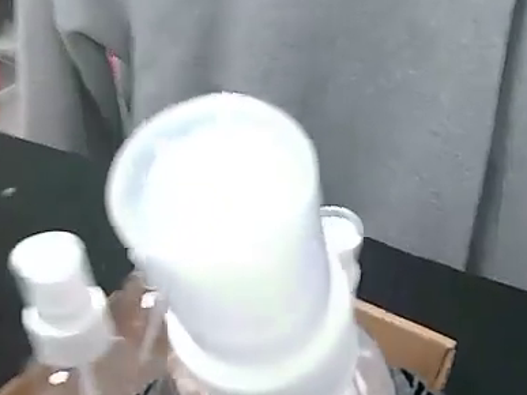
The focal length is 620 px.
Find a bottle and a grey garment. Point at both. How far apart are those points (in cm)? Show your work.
Bottle: at (82, 372), depth ~ 20.2 cm
Grey garment: at (394, 59), depth ~ 52.7 cm
Offset across the image ~ 26.4 cm
Depth offset = 52.7 - 20.2 = 32.5 cm
Straight-line distance = sqrt(offset across the image**2 + depth offset**2) = sqrt(26.4**2 + 32.5**2) = 41.9 cm
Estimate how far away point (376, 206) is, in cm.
57.1
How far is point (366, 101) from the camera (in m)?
0.544
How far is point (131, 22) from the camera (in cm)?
57.2
